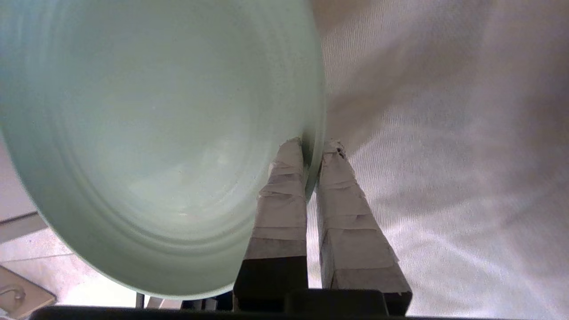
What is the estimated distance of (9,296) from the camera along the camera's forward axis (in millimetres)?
961

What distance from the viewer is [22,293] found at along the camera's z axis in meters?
0.972

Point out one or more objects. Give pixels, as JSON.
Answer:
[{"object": "plate", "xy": [155, 134]}]

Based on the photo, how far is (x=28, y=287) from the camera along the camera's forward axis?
3.254 ft

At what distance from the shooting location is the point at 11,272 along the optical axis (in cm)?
104.1
